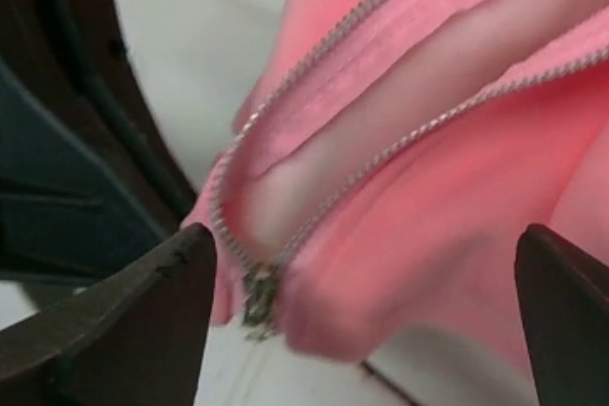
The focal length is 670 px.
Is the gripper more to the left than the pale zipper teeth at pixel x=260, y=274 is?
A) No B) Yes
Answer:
A)
